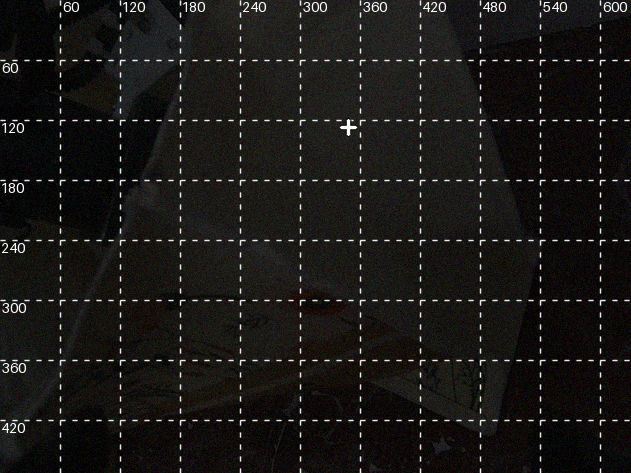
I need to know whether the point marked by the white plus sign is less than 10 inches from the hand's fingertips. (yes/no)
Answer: Yes.
